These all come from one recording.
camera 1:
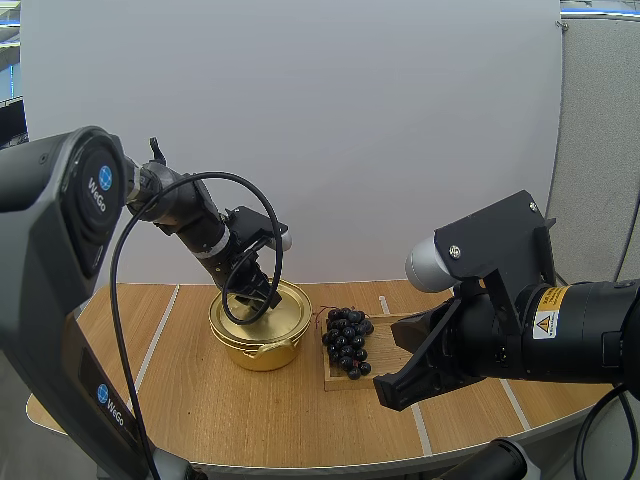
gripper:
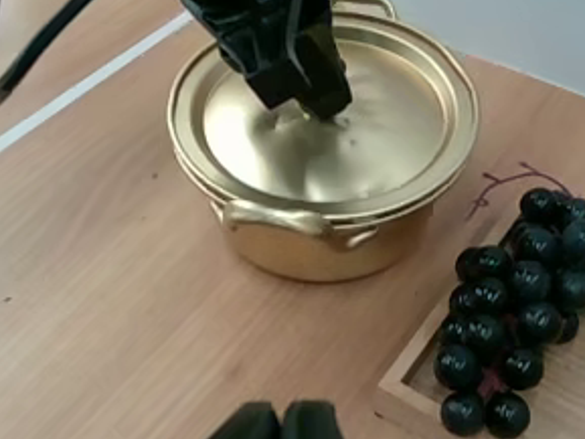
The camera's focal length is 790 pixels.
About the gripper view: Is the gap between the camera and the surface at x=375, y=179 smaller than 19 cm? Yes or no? no
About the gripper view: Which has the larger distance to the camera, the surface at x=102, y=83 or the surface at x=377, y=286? The surface at x=102, y=83 is the more distant one.
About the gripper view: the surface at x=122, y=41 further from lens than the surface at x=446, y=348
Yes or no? yes
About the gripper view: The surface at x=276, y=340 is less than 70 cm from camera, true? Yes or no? yes
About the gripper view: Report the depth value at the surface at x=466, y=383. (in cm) Roughly 35 cm from the viewpoint.
